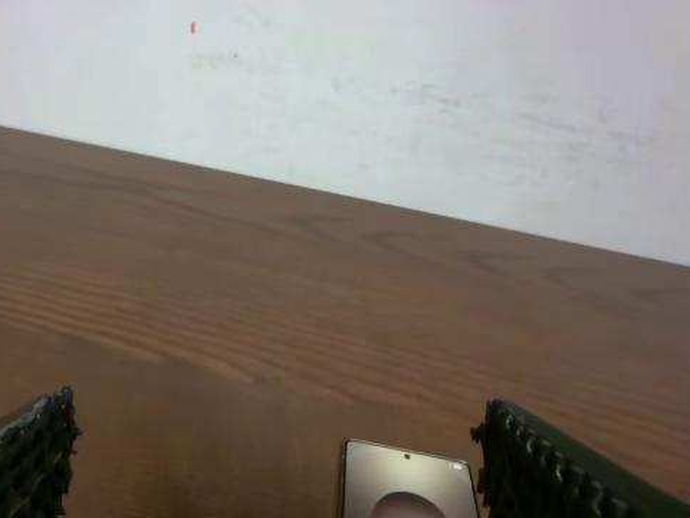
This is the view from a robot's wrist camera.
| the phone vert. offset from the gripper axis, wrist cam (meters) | down by 0.158 |
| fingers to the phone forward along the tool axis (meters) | 0.111 |
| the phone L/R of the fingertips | right |
